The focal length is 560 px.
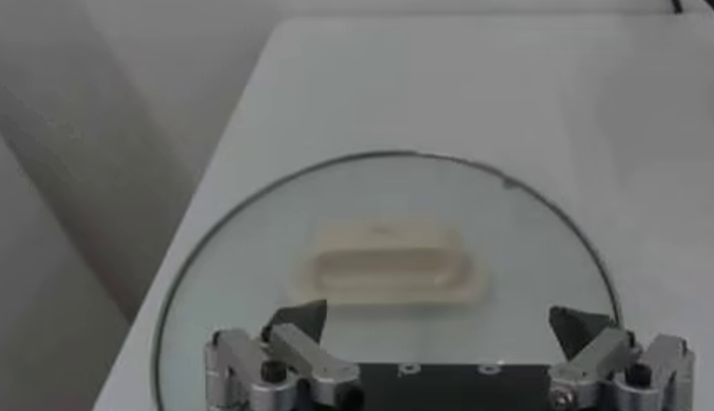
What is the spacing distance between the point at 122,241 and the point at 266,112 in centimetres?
54.0

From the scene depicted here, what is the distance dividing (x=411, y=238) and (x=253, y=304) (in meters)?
0.117

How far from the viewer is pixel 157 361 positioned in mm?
341

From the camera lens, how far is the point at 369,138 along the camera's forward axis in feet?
1.537

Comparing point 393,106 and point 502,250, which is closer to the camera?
point 502,250

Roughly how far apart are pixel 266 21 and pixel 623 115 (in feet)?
1.311

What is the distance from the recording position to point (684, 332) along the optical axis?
31.7 centimetres

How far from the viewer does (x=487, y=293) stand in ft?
1.135

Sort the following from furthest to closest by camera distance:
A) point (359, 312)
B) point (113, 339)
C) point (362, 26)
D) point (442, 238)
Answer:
point (113, 339), point (362, 26), point (359, 312), point (442, 238)

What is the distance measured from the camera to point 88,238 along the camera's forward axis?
0.937 m

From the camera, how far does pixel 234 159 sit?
1.535 ft

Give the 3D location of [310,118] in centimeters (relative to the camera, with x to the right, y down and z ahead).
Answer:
(-4.0, -7.7, 49.5)

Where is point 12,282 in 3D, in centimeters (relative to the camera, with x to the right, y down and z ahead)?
(-38.0, 8.4, 65.4)

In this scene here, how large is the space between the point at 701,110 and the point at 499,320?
288mm

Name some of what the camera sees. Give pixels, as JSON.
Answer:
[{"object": "glass lid", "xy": [543, 229]}]

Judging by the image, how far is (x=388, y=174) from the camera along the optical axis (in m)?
0.427

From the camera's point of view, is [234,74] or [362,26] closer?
[362,26]

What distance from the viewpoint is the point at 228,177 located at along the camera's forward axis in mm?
452
